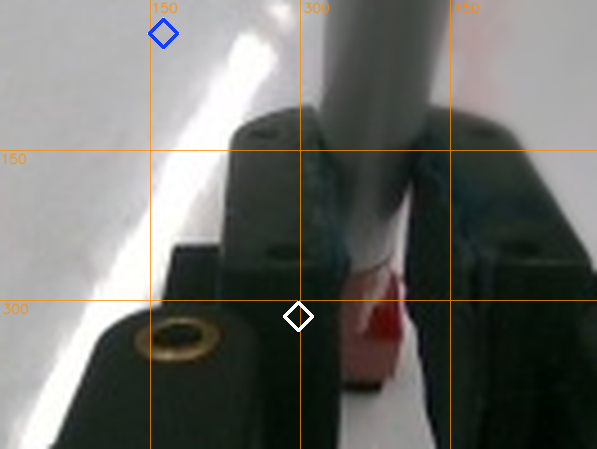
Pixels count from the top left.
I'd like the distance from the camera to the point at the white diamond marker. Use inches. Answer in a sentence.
The camera sees the point at the white diamond marker at a depth of 3.1 inches.
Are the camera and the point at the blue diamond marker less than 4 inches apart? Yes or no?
No.
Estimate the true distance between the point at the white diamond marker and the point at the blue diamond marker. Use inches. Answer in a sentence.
The 3D distance between the point at the white diamond marker and the point at the blue diamond marker comes to 4.9 inches.
